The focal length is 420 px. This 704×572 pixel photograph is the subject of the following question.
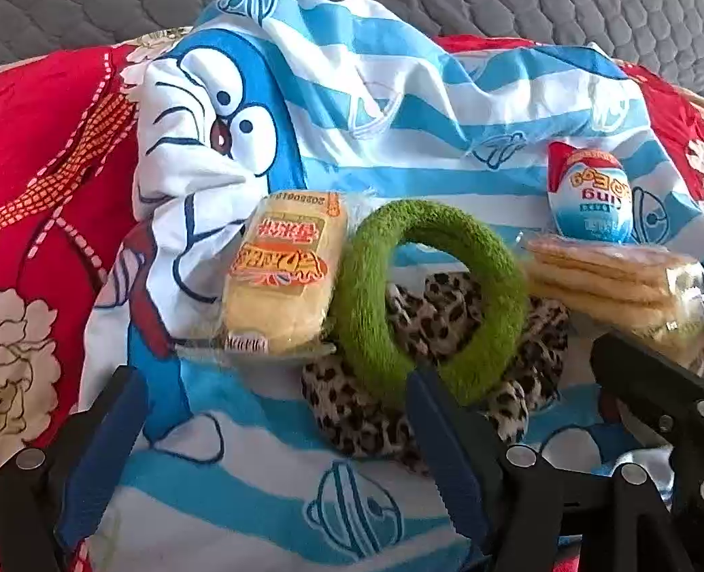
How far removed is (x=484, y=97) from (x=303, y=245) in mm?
131

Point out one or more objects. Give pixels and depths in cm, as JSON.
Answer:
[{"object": "glossy wrapped yellow cake", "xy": [283, 288], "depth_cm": 13.6}]

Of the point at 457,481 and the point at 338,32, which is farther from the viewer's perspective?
the point at 338,32

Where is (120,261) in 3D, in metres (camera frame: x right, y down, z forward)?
(-0.067, -0.007, 0.108)

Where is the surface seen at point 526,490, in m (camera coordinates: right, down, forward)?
(0.035, 0.039, 0.070)

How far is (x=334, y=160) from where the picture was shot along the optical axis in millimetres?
212

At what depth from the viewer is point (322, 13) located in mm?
170

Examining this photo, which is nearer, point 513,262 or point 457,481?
point 457,481

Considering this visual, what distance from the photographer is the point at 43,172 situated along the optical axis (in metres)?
0.185

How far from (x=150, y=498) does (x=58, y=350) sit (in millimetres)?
93

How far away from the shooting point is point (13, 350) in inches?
5.17

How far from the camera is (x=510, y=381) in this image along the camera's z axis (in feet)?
0.432

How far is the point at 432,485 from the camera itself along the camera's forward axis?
13.8 centimetres

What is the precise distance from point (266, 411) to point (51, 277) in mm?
114

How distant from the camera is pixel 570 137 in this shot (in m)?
0.215

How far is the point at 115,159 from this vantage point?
0.650 ft

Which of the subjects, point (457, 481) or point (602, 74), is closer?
point (457, 481)
